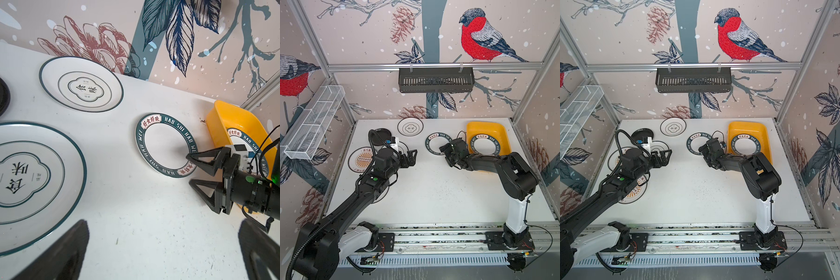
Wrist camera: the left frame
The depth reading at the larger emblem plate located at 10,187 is 22.1 cm.
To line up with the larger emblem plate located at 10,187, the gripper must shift left.
